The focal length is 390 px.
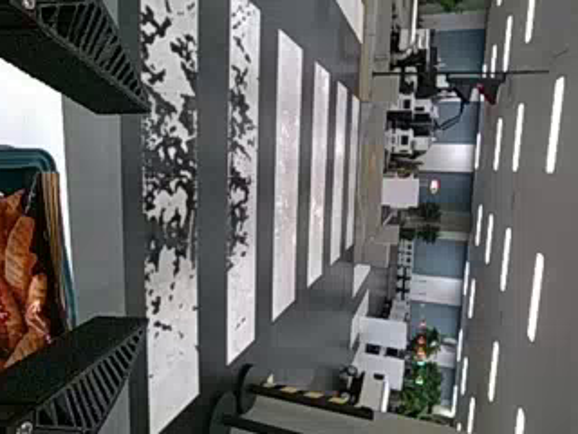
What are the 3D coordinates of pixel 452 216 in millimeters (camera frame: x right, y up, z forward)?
(5958, 32, 14242)

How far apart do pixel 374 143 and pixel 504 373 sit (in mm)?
4704

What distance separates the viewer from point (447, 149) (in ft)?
46.519

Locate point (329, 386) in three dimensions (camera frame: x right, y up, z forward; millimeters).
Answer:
(572, -2374, 5492)

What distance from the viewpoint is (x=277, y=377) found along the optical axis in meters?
3.393

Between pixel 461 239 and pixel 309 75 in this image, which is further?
pixel 461 239

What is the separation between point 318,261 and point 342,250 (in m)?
1.253

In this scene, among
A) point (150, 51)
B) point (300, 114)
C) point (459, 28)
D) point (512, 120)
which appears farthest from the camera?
point (459, 28)

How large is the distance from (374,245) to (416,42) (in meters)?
4.325

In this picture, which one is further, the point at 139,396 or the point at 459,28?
the point at 459,28

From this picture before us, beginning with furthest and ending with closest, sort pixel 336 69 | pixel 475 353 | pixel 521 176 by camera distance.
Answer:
pixel 475 353, pixel 521 176, pixel 336 69

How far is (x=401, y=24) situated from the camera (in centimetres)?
872.7

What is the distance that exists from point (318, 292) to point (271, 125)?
229.5 cm

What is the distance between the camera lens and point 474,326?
10784 mm

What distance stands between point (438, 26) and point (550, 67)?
8.540 meters

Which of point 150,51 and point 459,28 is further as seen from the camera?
point 459,28

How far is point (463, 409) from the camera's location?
36.379ft

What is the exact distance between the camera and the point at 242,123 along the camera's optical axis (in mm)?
2435

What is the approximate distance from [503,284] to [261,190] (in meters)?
6.867

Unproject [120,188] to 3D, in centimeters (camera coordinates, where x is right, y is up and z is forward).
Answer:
(-65.0, 10.8, 150.6)

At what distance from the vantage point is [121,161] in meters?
1.500

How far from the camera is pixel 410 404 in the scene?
930.5cm

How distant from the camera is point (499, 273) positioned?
8.319m
